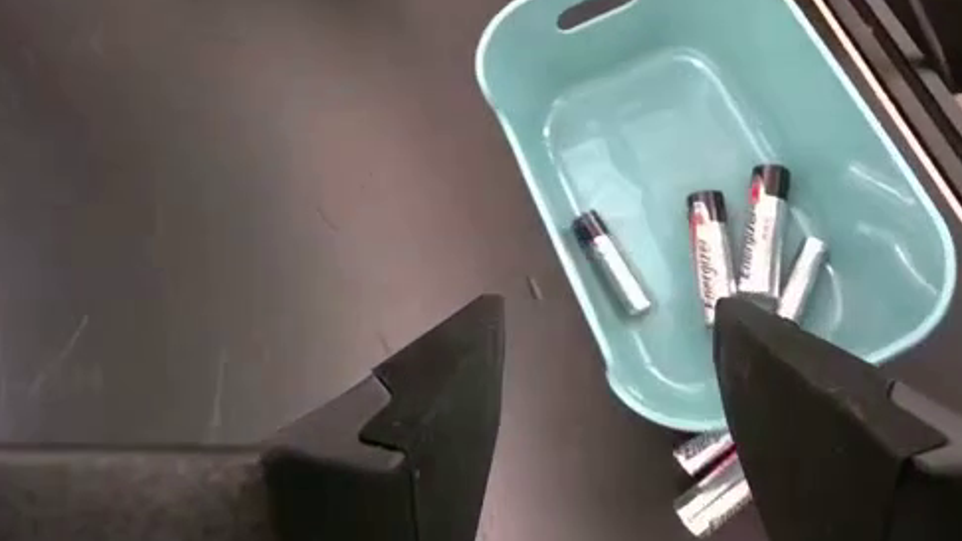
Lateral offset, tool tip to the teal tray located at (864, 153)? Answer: right 8.8 cm
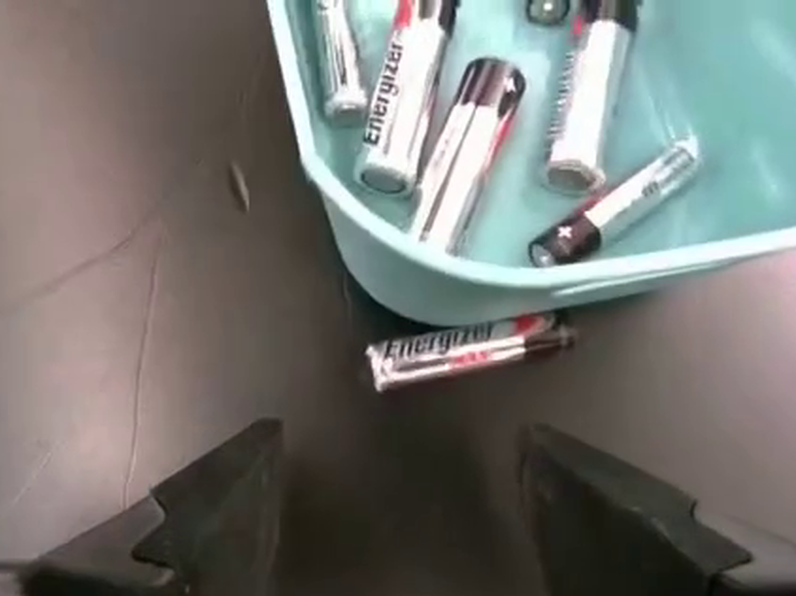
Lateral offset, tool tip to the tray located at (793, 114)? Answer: right 8.3 cm
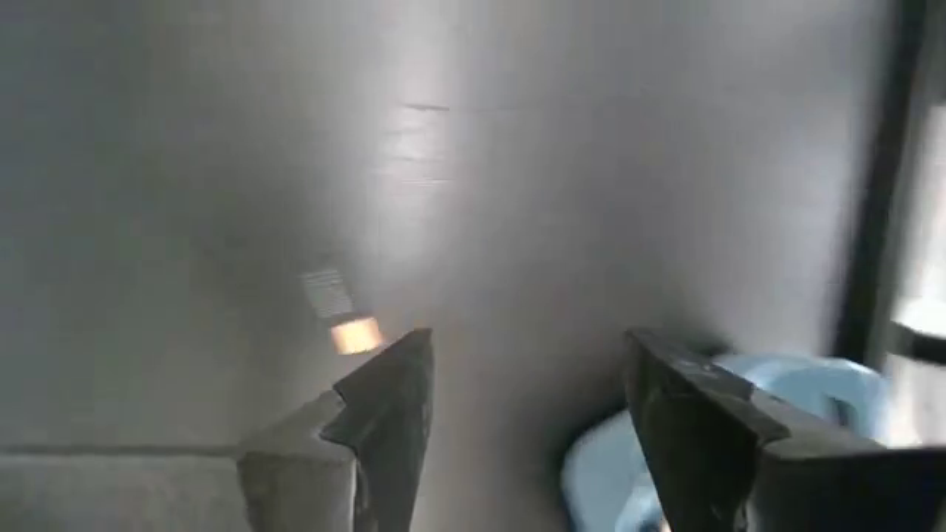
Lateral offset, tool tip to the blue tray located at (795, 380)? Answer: right 16.4 cm
